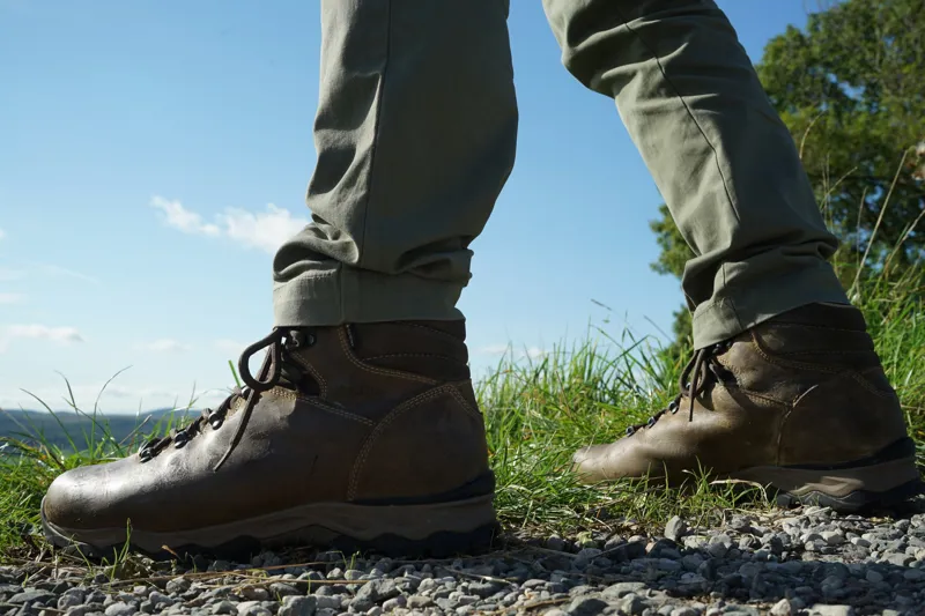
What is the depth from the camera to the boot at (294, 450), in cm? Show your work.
Opposite edges: (45, 492), (495, 492)
Real span across the line of sight ≈ 31.1 cm
Span in pixels = 495 − 45 = 450 px
Focal length ≈ 870 px
Distance = focal length × real span / span in pixels = 870 × 31.1 / 450 = 60.1 cm
